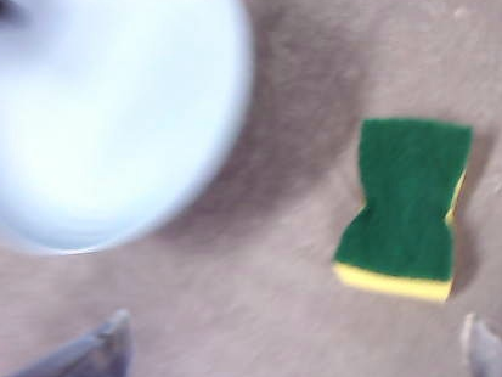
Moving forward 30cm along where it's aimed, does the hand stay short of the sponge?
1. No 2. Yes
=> 1
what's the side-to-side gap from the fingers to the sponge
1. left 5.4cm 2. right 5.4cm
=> 2
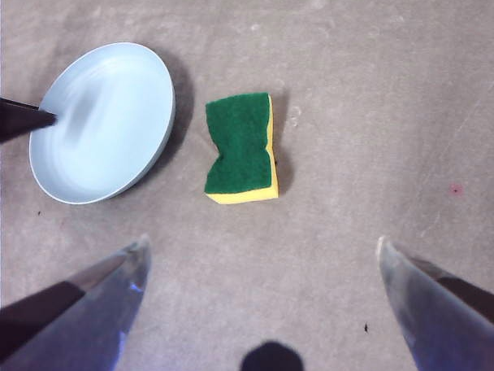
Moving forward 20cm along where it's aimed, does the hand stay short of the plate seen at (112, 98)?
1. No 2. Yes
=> 2
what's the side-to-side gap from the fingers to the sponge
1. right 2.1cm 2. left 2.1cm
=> 2
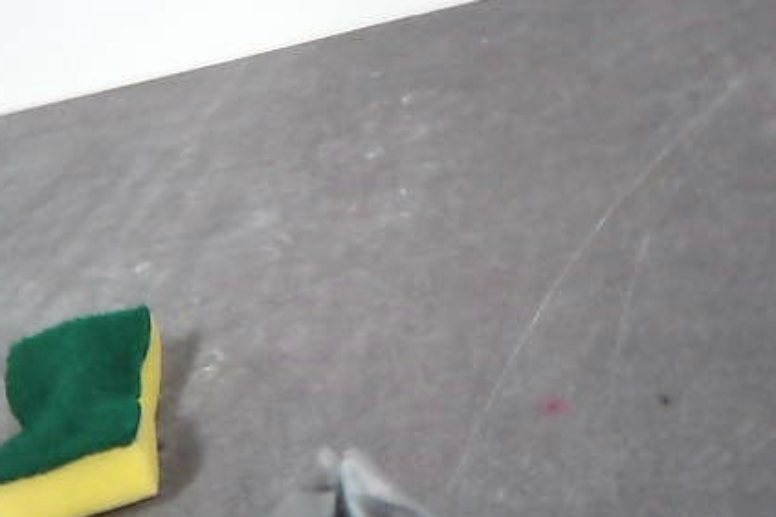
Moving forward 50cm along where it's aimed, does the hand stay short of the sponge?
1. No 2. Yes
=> 1
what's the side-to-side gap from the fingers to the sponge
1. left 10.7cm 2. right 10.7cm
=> 1
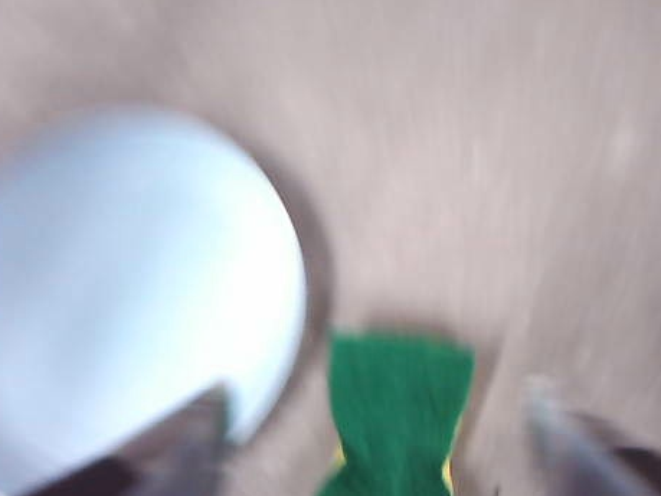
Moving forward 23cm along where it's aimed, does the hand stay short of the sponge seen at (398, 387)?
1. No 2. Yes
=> 1
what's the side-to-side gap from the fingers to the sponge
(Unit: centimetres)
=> Right 0.7cm
